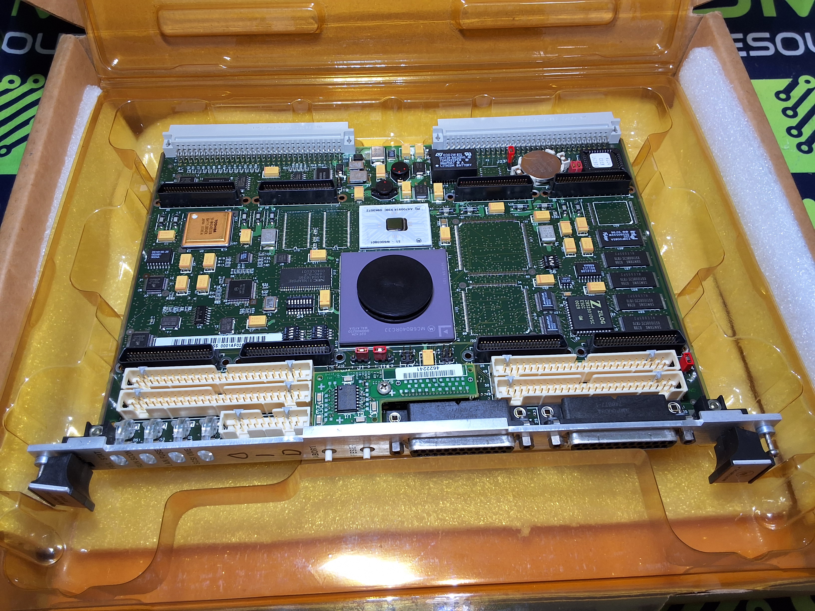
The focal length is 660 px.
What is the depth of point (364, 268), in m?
0.28
